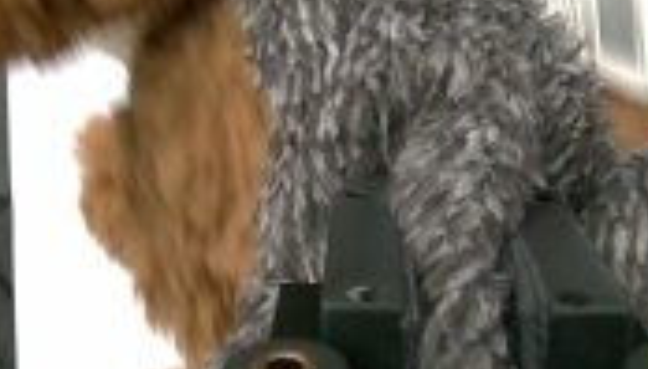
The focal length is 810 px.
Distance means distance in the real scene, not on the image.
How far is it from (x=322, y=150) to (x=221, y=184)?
55mm

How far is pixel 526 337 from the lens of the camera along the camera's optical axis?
0.262 ft

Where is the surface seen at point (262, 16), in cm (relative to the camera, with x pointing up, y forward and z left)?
(2.7, 12.9, 1.0)

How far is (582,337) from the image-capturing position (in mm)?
73

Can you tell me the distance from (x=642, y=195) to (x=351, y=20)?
0.159 feet

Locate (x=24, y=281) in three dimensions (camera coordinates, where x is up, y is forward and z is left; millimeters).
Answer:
(-33, 278, 101)

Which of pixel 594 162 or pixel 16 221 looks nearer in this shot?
pixel 594 162

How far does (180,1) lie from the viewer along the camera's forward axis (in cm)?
17.7

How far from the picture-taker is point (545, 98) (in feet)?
0.36

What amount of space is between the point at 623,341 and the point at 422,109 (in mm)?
44

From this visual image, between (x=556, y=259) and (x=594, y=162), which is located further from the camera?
(x=594, y=162)

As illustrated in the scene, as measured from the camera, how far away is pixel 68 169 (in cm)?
30.3

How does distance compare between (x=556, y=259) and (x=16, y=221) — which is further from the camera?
(x=16, y=221)

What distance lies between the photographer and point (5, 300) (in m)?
0.40

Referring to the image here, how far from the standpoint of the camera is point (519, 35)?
0.391 ft

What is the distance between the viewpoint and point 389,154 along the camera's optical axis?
0.11 meters

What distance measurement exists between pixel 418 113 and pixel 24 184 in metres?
0.23

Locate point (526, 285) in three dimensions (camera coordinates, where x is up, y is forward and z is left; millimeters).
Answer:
(-10, 81, -21)

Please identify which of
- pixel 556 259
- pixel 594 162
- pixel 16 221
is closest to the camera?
pixel 556 259

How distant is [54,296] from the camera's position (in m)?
0.27

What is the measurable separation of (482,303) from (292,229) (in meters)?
0.03

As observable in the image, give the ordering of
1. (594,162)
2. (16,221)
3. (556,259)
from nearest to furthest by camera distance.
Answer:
(556,259), (594,162), (16,221)
